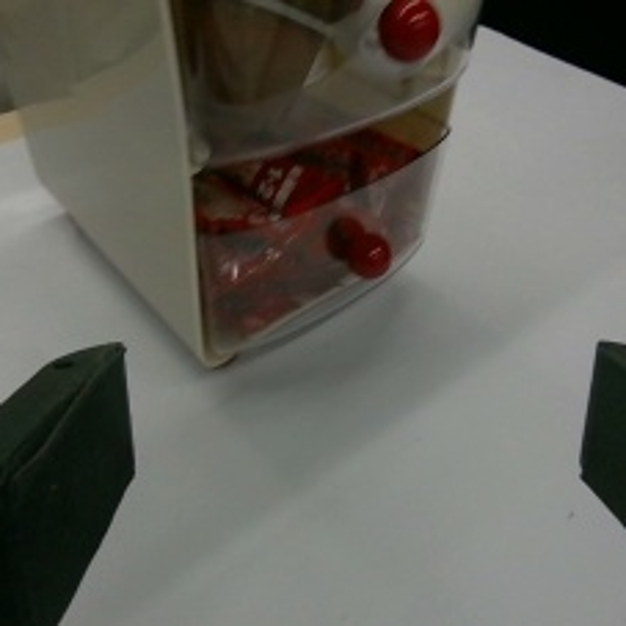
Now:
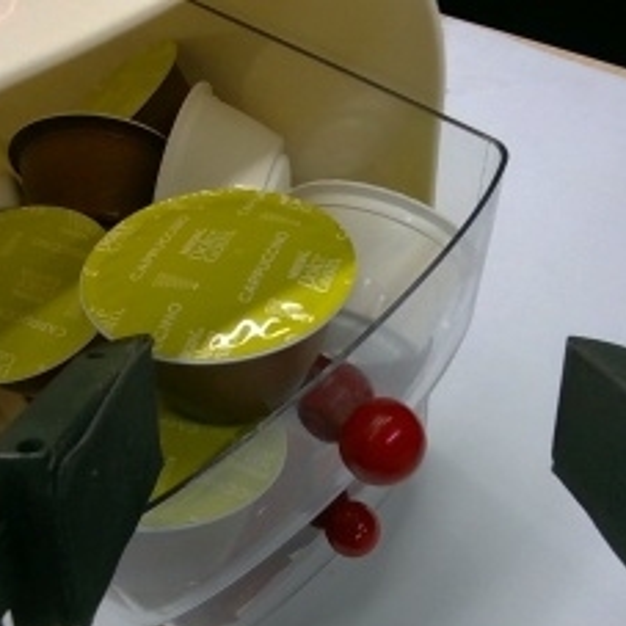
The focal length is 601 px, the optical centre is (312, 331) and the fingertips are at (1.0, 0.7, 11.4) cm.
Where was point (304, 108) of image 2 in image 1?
out of view
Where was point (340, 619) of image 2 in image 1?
[332, 377]
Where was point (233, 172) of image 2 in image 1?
out of view
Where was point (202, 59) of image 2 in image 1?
out of view
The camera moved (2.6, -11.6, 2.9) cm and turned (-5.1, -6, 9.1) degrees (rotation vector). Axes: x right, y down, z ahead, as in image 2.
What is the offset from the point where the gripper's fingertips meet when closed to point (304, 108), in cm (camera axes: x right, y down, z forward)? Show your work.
Match in image 1: out of view, so can't triangulate
Estimated depth ~ 16.5 cm
Right of the camera = (x - centre x) * depth / focal length = (304 - 312) * 16.5 / 601 = -0.2 cm
Down from the camera = (y - centre y) * depth / focal length = (108 - 331) * 16.5 / 601 = -6.1 cm
From the fingertips = (right, down, depth) - fingertips = (-0.2, -6.1, 16.5) - (1.0, 0.7, 11.4) = (-1.2, -6.8, 5.1) cm
Is that point where the fingertips would close? no
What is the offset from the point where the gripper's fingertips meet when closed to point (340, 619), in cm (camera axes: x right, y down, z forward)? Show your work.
Match in image 1: (332, 377)
Lens distortion: small
Corrected for the turn = (332, 377) rotated by (5.1, 6, -9.1) degrees = (398, 315)
Shift in y = 315 - 619 = -304 px
Pixels from centre = 315 - 331 = -16 px
Depth = (focal length * move down - pixels from centre * move ahead) / shift = (601 * (-11.6) - (-16) * 2.9) / (-304) = (-6971.6 - (-46.4)) / (-304) = -6925.2 / (-304) = 22.8 cm
Right of the camera = (x - centre x) * depth / focal length = (340 - 312) * 22.8 / 601 = 1.1 cm
Down from the camera = (y - centre y) * depth / focal length = (619 - 331) * 22.8 / 601 = 10.9 cm
From the fingertips = (right, down, depth) - fingertips = (1.1, 10.9, 22.8) - (1.0, 0.7, 11.4) = (0.1, 10.2, 11.4) cm
Is that point where the fingertips would close? no
